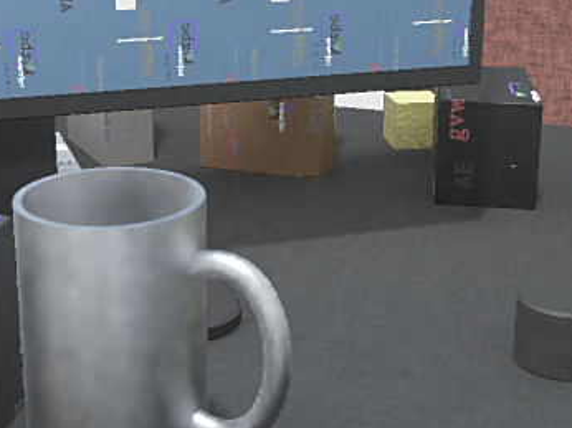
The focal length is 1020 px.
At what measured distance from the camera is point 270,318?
1.153ft

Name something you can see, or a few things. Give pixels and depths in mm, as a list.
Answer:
- cylinder (561, 329): 468 mm
- box (488, 141): 681 mm

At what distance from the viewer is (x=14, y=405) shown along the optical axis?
433mm

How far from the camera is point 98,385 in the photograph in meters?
0.354

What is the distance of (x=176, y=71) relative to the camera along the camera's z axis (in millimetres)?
536
